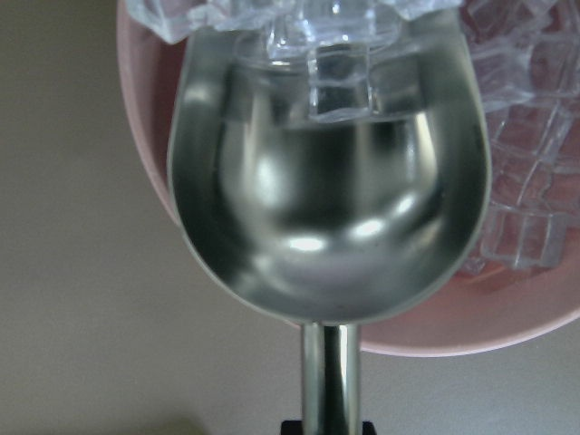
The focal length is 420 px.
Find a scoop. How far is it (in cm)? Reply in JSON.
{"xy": [331, 226], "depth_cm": 13.1}
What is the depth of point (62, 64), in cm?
22.1
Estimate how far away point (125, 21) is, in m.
0.149
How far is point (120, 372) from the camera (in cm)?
25.6
